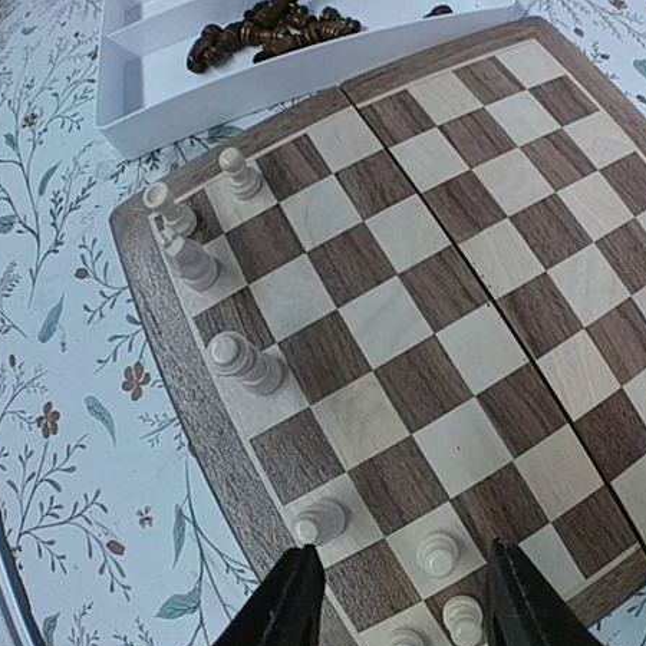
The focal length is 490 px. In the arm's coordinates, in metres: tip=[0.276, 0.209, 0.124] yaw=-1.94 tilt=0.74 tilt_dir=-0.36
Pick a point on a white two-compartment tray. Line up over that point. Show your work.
White two-compartment tray: at (141, 69)
Going straight down, the gripper lands at: (403, 519)
Offset right in the image ≈ -0.179 m
Offset up in the image ≈ 0.282 m
Image right, in the arm's axes = (cos(yaw), sin(yaw)) = (cos(-1.94), sin(-1.94)) = (-0.361, -0.933)
Image up, in the arm's axes = (-sin(yaw), cos(yaw)) = (0.933, -0.361)
Move = offset right × image right + offset up × image up = -0.179 × (-0.361, -0.933) + 0.282 × (0.933, -0.361) = (0.328, 0.065) m
Target = tip + move = (0.276, 0.209) + (0.328, 0.065) = (0.604, 0.274) m
Length of the move = √(0.328² + 0.065²) = 0.334 m
Lined up before the move (within 0.02 m)? 0.334 ≥ 0.02, so no
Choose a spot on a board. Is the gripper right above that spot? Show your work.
Board: at (533, 340)
Going straight down, the gripper lands at: (403, 519)
Offset right in the image ≈ 0.057 m
Offset up in the image ≈ 0.071 m
Image right, in the arm's axes = (cos(yaw), sin(yaw)) = (cos(-1.94), sin(-1.94)) = (-0.361, -0.933)
Image up, in the arm's axes = (-sin(yaw), cos(yaw)) = (0.933, -0.361)
Move = offset right × image right + offset up × image up = 0.057 × (-0.361, -0.933) + 0.071 × (0.933, -0.361) = (0.046, -0.079) m
Target = tip + move = (0.276, 0.209) + (0.046, -0.079) = (0.322, 0.130) m
Length of the move = √(0.046² + (-0.079)²) = 0.091 m
Lined up (within 0.02 m)? 0.091 ≥ 0.02, so no
